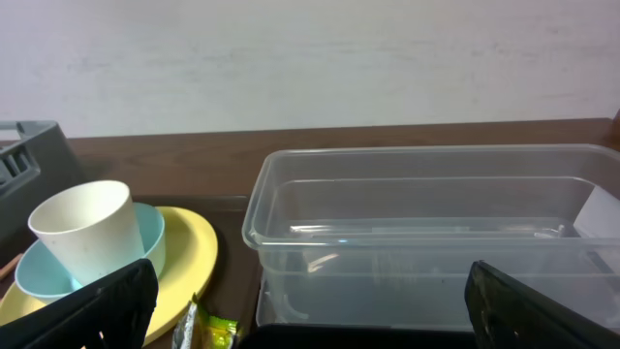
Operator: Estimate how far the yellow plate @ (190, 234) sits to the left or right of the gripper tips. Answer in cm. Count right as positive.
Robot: -13.1
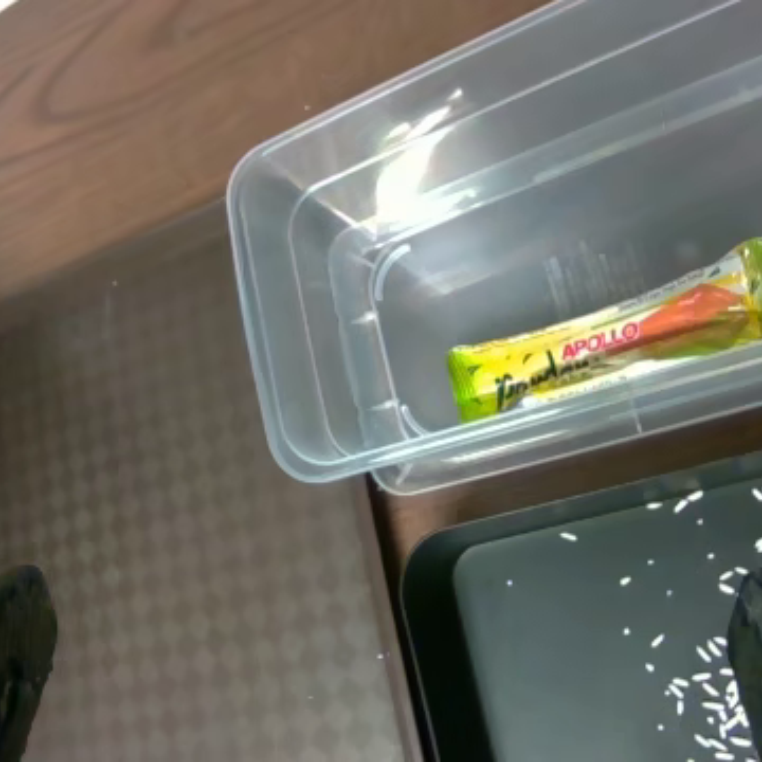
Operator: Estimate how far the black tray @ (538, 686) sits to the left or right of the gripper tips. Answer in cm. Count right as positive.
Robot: +6.4
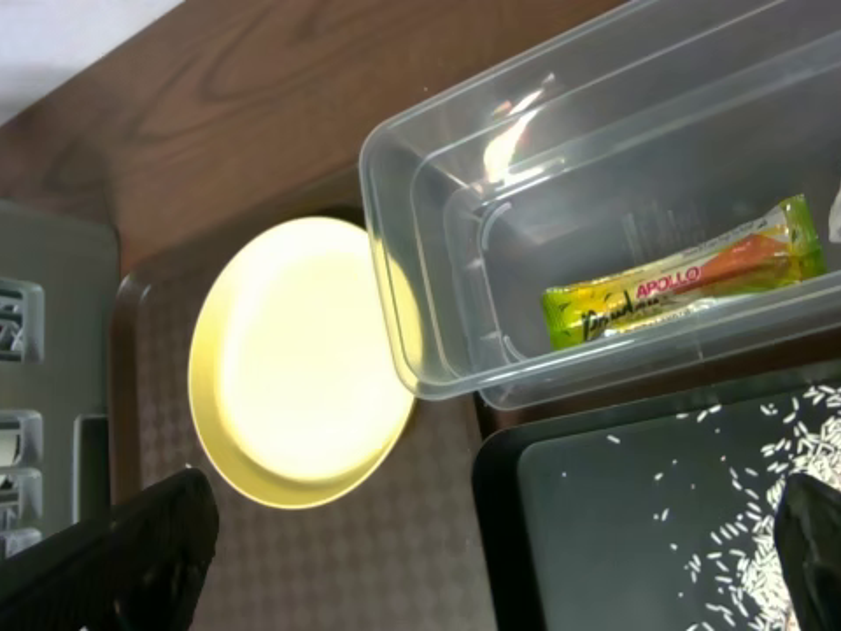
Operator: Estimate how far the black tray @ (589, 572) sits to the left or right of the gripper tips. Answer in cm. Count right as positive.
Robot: +5.1
